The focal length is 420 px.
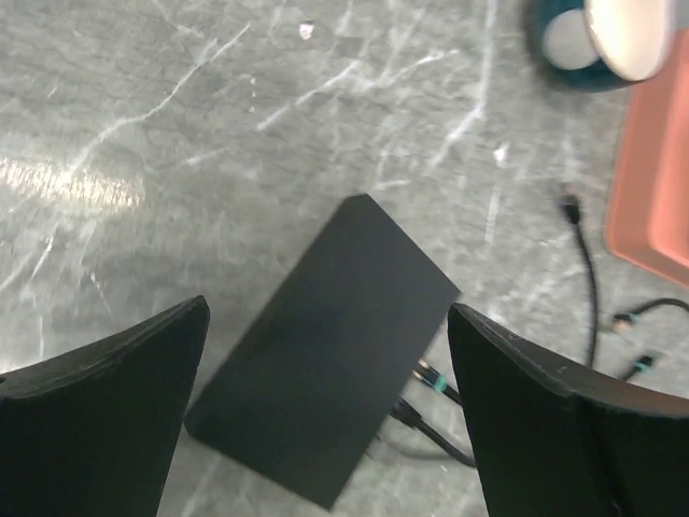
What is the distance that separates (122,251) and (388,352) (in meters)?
0.157

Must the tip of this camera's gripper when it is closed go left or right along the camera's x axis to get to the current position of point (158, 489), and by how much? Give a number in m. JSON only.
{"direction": "left", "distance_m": 0.044}

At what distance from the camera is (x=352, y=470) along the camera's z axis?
0.247 m

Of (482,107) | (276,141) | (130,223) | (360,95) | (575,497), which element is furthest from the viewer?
(482,107)

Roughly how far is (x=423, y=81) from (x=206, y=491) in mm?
291

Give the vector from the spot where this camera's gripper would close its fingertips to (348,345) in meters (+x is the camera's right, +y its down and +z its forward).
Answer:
(0.009, 0.030, 0.093)

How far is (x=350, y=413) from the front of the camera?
244 mm

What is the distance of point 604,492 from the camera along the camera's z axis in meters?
0.064

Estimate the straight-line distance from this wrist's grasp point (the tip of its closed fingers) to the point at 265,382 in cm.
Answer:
9.0

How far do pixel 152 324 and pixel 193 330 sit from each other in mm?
22

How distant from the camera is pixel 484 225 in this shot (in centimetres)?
32.6

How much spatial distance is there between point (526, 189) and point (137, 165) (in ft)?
0.954

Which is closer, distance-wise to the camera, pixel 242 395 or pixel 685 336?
pixel 242 395

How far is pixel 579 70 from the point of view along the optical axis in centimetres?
30.8

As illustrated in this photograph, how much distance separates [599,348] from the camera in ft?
1.340

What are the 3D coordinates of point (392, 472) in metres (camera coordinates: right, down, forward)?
(0.034, 0.147, 0.292)

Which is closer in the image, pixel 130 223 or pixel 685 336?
pixel 130 223

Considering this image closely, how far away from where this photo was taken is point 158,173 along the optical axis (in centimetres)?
21.3

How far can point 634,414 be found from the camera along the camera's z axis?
0.054m

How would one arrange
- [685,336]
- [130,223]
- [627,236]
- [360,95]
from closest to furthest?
[130,223], [360,95], [627,236], [685,336]

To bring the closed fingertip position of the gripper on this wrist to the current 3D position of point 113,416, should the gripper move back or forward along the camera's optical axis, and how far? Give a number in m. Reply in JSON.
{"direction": "back", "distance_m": 0.059}

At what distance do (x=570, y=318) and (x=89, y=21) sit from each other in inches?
16.24

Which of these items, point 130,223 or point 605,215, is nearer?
point 130,223

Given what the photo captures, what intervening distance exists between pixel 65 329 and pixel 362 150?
19.1 centimetres

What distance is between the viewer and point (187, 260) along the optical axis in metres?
0.222

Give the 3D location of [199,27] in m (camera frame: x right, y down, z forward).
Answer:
(-0.075, -0.123, 0.220)

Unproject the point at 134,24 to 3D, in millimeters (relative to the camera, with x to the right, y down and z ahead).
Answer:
(-103, -117, 205)
